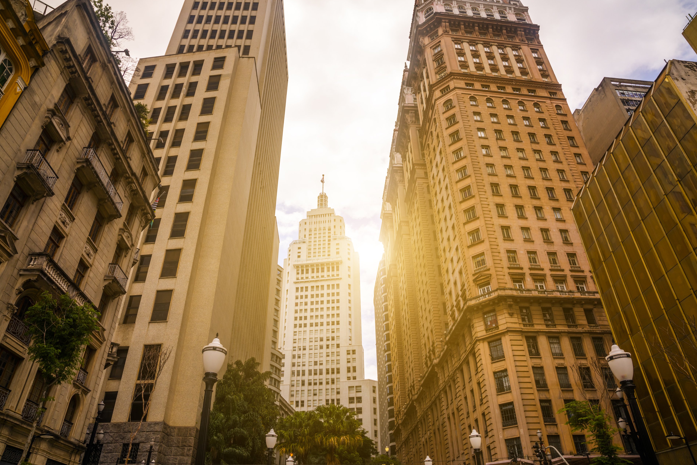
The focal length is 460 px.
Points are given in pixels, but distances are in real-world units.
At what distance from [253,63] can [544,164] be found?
44.0 metres

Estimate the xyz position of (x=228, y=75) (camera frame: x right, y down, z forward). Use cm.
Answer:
(-1654, -2169, 6291)

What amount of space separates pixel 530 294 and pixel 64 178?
43.7 metres

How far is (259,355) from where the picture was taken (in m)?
78.7

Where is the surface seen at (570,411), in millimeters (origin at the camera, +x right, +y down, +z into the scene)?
(20230, 16274, 41519)

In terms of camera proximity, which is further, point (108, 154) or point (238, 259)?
point (238, 259)

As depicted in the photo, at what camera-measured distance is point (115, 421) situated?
128ft

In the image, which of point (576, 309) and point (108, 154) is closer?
point (108, 154)

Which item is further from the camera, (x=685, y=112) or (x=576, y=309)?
(x=576, y=309)

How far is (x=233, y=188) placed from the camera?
55.5 m

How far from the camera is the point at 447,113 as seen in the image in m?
68.8

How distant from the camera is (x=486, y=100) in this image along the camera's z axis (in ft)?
227

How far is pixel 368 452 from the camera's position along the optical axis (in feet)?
220

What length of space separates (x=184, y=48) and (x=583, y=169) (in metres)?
67.0

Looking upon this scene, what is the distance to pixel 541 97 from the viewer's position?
7150cm

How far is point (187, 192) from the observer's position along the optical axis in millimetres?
52539

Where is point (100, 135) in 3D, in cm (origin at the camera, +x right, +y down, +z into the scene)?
(-1544, -600, 2835)

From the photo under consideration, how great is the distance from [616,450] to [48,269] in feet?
118

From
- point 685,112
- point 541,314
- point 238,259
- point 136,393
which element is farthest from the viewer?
point 238,259

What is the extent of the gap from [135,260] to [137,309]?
40.0 feet

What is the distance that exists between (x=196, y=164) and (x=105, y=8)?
24845 millimetres

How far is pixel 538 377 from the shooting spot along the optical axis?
1750 inches

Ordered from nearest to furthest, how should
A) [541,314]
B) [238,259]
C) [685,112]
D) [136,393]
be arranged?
1. [685,112]
2. [136,393]
3. [541,314]
4. [238,259]
